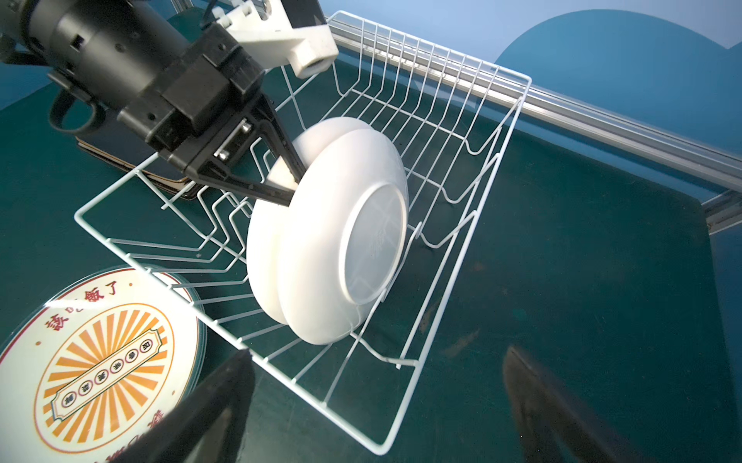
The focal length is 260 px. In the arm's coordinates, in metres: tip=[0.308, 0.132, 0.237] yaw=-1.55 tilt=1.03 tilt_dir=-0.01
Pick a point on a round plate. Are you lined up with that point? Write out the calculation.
Round plate: pixel (101, 365)
Spot straight below the gripper: (363, 385)
Gap right in the picture ≈ -0.281 m
Gap up in the picture ≈ 0.014 m
Picture right, in the arm's axes = (cos(yaw), sin(yaw)) = (cos(-1.55), sin(-1.55)) = (0.021, -1.000)
Picture up, in the arm's axes = (-sin(yaw), cos(yaw)) = (1.000, 0.021)
Move = gap right × picture right + gap up × picture up = -0.281 × (0.021, -1.000) + 0.014 × (1.000, 0.021) = (0.008, 0.281) m
Target = tip + move = (0.308, 0.132) + (0.008, 0.281) = (0.316, 0.413) m
Distance to move = √(0.008² + 0.281²) = 0.281 m
Lined up (within 0.02 m)? 0.281 ≥ 0.02, so no
